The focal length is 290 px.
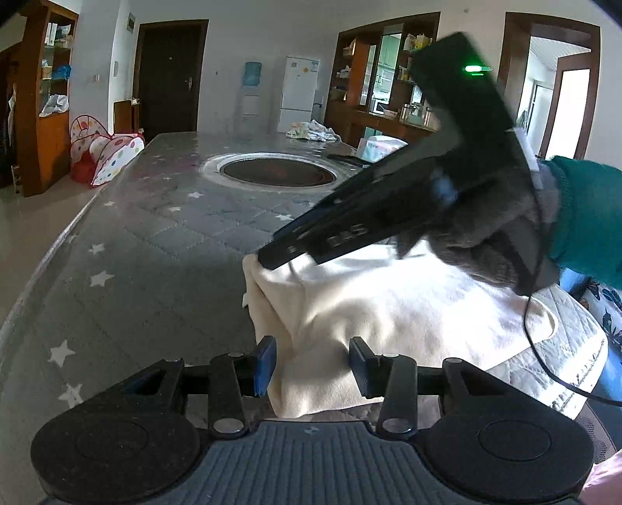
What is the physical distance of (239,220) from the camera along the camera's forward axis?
34.2 centimetres

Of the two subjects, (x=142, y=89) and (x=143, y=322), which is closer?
(x=143, y=322)

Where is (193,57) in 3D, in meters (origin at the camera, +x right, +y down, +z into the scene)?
(-1.761, -3.153, 3.072)

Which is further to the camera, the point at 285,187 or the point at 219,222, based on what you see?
the point at 285,187

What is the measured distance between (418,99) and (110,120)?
366.7 cm

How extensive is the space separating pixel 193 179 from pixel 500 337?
499 mm

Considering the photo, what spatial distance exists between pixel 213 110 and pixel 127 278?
4.38 meters

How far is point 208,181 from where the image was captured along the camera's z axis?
1.501 ft

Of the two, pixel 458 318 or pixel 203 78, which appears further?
pixel 203 78

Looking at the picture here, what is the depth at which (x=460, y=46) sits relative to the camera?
84mm

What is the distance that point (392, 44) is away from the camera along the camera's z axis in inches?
114.89

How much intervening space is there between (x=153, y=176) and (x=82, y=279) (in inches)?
12.77

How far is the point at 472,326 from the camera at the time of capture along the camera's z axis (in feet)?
0.65

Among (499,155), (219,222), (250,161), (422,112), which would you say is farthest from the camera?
(422,112)

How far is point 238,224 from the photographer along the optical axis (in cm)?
33.2

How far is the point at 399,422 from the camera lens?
0.198 ft

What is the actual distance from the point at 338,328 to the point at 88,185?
10.331 feet

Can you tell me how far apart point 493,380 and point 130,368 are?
193 mm

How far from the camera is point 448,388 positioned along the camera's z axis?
0.08 meters

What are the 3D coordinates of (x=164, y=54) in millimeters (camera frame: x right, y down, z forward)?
(-2178, -3196, 2889)

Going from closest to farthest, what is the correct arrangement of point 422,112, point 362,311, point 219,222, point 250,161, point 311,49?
point 362,311
point 219,222
point 250,161
point 422,112
point 311,49

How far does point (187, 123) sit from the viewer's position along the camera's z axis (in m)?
3.64

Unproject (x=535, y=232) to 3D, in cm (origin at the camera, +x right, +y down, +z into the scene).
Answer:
(13.1, -2.4, 13.2)
